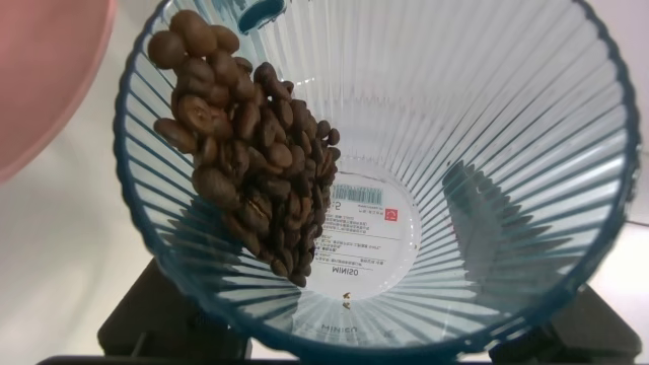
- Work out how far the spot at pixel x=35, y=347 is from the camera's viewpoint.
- 7.3 inches
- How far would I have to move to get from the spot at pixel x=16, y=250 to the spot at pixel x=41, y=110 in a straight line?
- 4.2 inches
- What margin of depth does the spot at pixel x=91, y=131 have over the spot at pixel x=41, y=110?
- 3.7 inches
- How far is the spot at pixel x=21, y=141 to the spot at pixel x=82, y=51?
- 1.3 inches
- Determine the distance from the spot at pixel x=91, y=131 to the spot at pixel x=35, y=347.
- 5.0 inches
